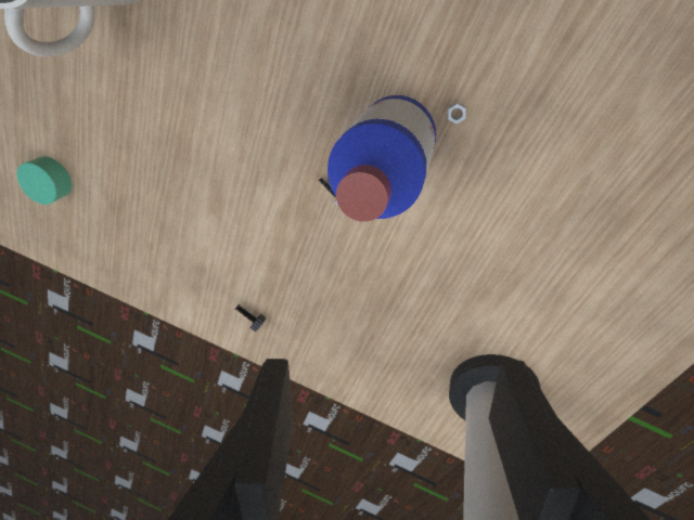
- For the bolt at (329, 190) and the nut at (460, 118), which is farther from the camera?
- The bolt
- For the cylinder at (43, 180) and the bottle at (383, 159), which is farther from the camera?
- The cylinder
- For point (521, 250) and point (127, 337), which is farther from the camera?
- Point (127, 337)
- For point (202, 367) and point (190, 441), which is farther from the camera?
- Point (190, 441)
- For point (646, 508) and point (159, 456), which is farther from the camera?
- Point (159, 456)
